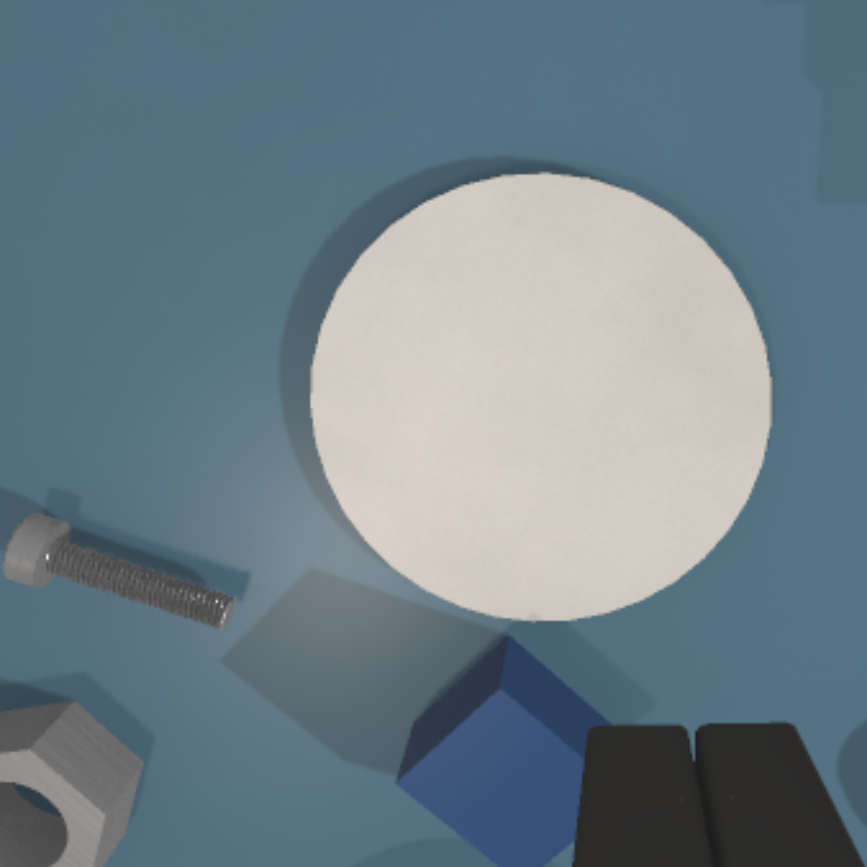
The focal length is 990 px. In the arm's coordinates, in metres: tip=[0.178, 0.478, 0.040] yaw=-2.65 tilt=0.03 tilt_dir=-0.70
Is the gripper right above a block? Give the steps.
Block: pixel (504, 760)
Where the gripper would land: (633, 454)
Gap right in the picture ~ -0.029 m
Gap up in the picture ~ -0.062 m
Picture right, in the arm's axes = (cos(yaw), sin(yaw)) = (cos(-2.65), sin(-2.65)) = (-0.882, -0.472)
Picture up, in the arm's axes = (-sin(yaw), cos(yaw)) = (0.472, -0.882)
Move = gap right * picture right + gap up * picture up = -0.029 * (-0.882, -0.472) + (-0.062) * (0.472, -0.882) = (-0.004, 0.068) m
Goal = tip + move = (0.178, 0.478) + (-0.004, 0.068) = (0.174, 0.546) m
Distance to move = sqrt((-0.004)**2 + 0.068**2) = 0.068 m
Lined up (within 0.02 m)? 0.068 >= 0.02, so no
